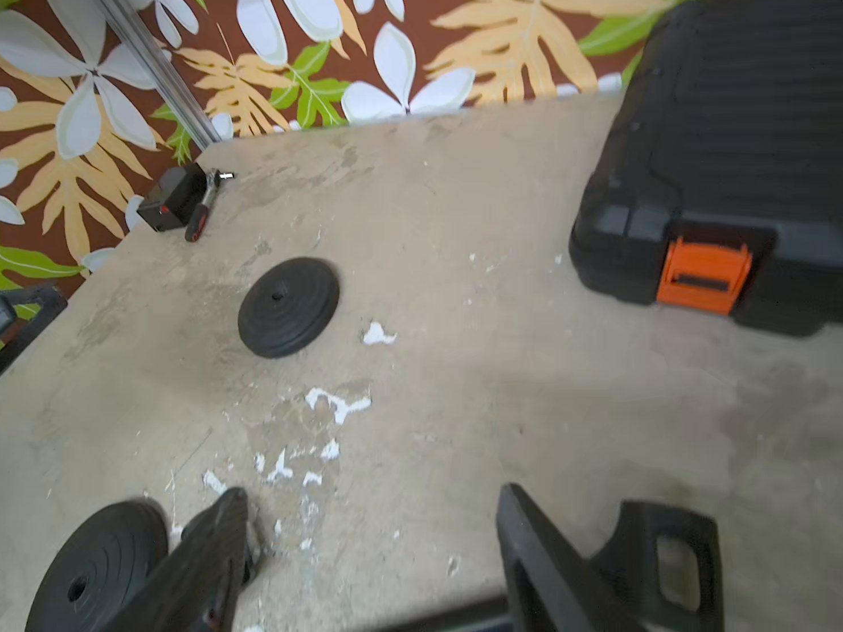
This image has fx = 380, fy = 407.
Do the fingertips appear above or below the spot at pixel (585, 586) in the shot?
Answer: Above
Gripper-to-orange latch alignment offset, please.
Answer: Right by 18.7 cm / up by 0.1 cm
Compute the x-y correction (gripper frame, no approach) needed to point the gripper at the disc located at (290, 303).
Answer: Left by 8.1 cm / down by 9.1 cm
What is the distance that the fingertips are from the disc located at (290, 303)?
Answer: 29.5 cm
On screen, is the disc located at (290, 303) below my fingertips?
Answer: No
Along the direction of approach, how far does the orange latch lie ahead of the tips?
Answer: 13.5 cm
